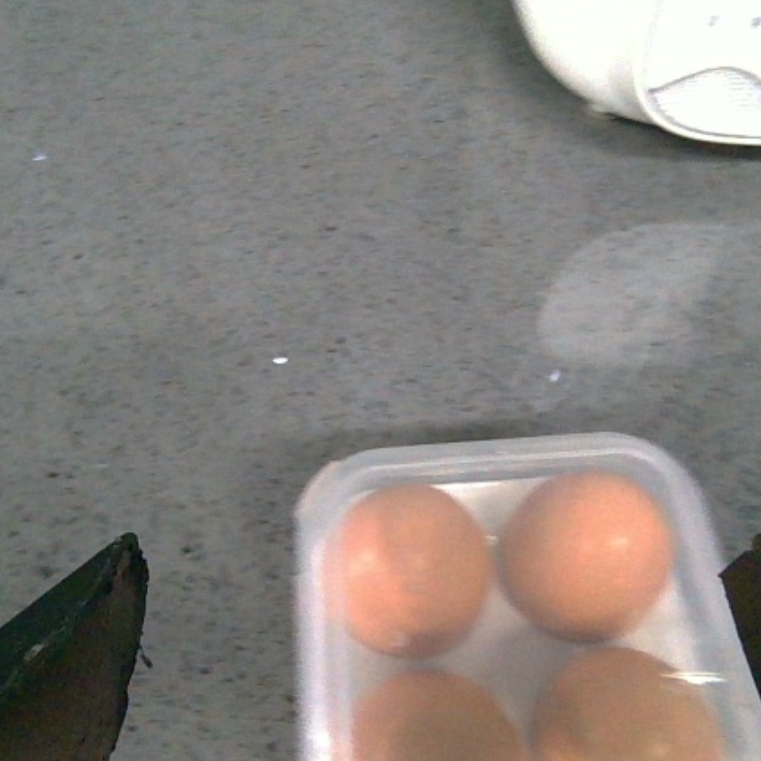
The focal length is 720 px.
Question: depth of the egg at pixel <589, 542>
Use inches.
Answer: Roughly 6.5 in.

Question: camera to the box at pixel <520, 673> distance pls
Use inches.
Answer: The box at pixel <520, 673> sits about 6.6 in away.

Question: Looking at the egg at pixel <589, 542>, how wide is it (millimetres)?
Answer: About 37 mm.

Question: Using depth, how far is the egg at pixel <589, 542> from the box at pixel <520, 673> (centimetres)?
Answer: Around 3.5 cm.

